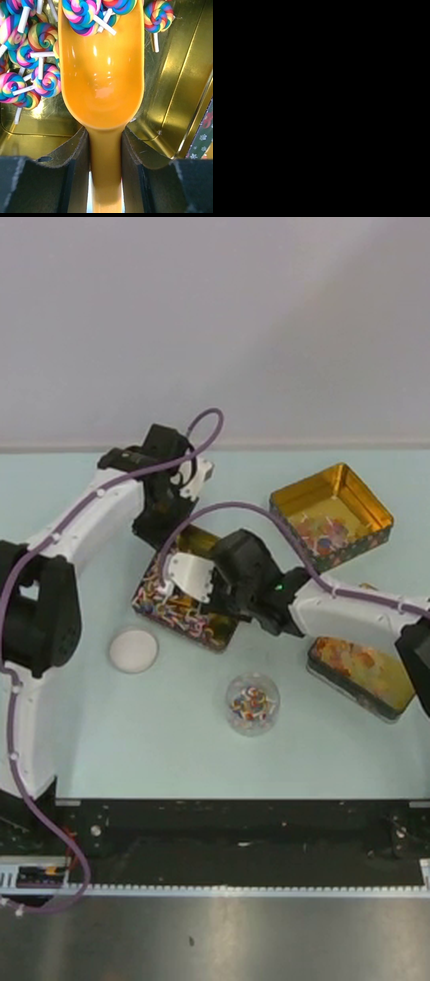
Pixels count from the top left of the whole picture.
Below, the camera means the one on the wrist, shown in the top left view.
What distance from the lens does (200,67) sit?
15.5 centimetres

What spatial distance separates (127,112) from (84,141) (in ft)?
0.111

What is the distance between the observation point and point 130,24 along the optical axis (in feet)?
0.393

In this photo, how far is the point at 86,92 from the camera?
122 millimetres

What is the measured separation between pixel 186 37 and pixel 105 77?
0.100 metres

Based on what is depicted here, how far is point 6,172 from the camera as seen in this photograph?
0.108 ft

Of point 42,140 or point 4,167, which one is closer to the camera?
point 4,167

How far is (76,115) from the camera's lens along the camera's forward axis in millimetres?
113

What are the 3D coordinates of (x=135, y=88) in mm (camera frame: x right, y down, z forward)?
(19, -12, 117)

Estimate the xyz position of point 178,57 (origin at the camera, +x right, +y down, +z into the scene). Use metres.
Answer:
(0.074, -0.050, 0.176)

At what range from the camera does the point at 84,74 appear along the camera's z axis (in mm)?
125

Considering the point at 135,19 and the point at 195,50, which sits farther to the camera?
the point at 195,50

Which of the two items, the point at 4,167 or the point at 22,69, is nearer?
the point at 4,167

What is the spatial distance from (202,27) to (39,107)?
0.171m

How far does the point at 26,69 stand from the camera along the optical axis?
0.492 ft

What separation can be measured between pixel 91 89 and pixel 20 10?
2.75 inches

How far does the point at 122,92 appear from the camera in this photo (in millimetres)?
121
